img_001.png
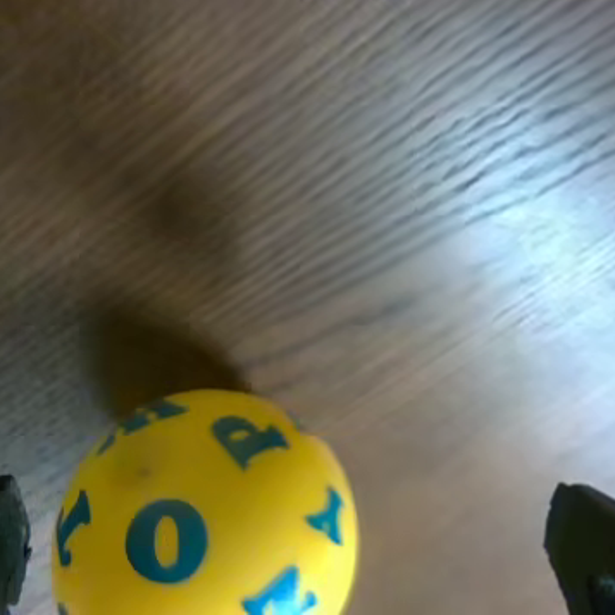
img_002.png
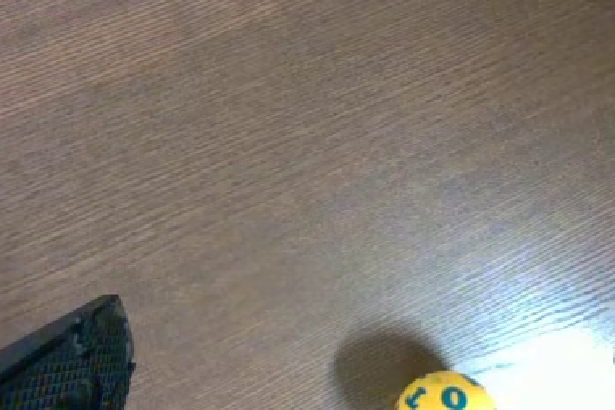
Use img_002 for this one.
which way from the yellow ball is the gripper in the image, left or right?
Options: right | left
left

